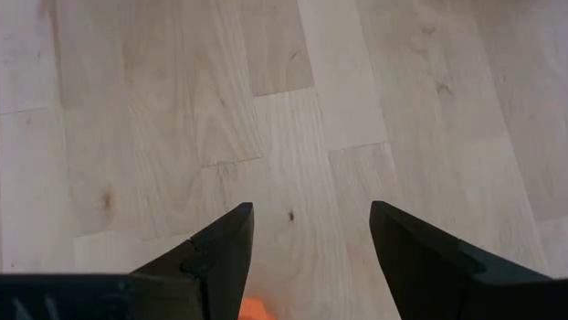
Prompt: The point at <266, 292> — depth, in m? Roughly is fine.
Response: 0.20

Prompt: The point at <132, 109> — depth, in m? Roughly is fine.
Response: 0.22

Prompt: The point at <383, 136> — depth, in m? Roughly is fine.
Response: 0.22

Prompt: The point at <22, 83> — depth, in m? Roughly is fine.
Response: 0.22

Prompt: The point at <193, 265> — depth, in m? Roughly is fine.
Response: 0.06

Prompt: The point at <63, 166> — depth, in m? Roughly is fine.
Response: 0.21

